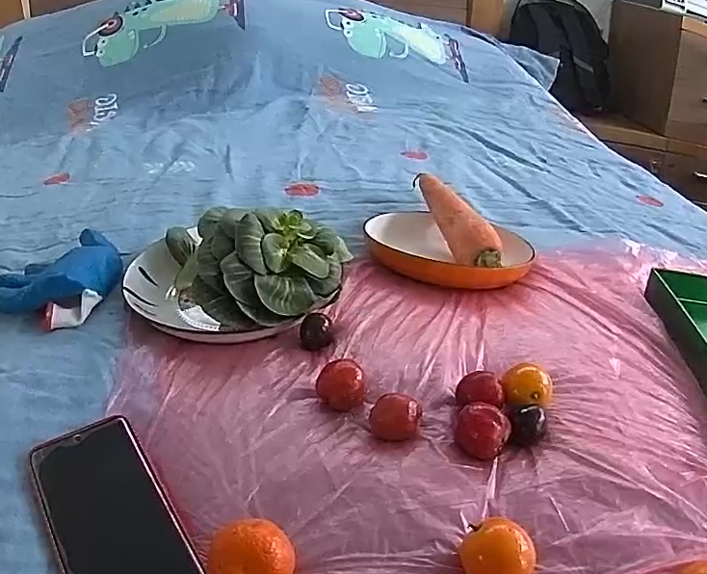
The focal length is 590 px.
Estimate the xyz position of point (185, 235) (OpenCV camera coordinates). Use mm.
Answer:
(-155, -52, 542)

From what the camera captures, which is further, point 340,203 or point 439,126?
point 439,126

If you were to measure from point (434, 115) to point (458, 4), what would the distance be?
82.5cm

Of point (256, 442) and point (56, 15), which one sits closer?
point (256, 442)

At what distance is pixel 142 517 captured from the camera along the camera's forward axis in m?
0.303

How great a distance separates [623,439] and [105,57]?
1.224 m

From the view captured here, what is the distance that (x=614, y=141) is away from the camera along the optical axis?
1.694m

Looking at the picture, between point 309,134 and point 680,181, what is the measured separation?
1.415 m

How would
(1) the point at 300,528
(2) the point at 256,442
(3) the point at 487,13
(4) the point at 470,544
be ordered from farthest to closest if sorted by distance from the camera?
(3) the point at 487,13 → (2) the point at 256,442 → (1) the point at 300,528 → (4) the point at 470,544

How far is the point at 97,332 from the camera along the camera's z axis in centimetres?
45.4

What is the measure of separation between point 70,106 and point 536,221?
36.96 inches

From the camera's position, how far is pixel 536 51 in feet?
5.538

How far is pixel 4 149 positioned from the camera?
96.4cm

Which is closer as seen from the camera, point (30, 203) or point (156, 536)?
point (156, 536)

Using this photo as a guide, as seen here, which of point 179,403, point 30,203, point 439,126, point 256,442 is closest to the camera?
point 256,442

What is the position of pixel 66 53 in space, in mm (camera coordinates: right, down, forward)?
(-617, -570, 1168)

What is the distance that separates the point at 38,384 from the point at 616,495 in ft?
1.348

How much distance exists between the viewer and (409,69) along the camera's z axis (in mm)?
1306

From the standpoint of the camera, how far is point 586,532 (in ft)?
0.995

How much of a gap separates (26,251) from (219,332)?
313mm

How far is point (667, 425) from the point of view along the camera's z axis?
0.387 metres

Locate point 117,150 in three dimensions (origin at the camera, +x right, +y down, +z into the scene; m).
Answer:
(-0.370, -0.237, 0.892)

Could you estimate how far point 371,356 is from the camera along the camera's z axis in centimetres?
43.2
